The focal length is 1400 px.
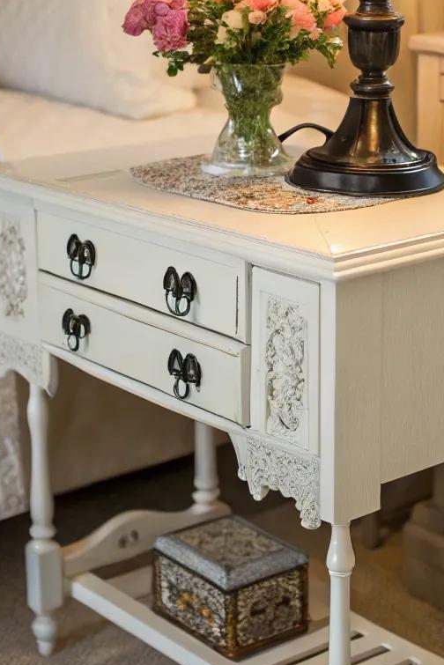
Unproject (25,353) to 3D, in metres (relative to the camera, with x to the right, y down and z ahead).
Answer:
(-0.27, 0.03, 1.94)

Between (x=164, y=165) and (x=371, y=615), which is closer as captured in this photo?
(x=164, y=165)

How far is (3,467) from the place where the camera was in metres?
2.16

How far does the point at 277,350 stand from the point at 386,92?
37 centimetres

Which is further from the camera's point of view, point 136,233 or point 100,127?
point 100,127

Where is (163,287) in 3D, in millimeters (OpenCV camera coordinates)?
(-69, -53, 1648)

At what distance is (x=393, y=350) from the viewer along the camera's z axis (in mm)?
1503

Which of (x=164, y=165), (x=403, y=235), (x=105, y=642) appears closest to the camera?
(x=403, y=235)

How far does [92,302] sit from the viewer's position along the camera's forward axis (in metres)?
1.77

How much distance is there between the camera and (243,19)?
5.47ft

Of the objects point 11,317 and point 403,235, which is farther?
point 11,317

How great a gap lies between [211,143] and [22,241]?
14.8 inches

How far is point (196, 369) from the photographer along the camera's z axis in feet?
5.32

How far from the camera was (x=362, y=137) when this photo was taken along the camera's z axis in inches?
65.8

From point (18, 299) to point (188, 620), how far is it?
0.50 metres

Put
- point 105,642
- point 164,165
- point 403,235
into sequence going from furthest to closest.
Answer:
point 105,642 → point 164,165 → point 403,235

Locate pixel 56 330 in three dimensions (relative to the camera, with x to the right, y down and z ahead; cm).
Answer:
(-22, 0, 186)

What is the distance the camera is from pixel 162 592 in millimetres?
2032

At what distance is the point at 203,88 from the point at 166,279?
0.91 metres

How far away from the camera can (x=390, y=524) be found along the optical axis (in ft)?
8.26

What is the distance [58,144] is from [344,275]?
36.6 inches

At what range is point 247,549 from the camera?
2.00 m

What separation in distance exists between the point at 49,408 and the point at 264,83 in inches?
29.0
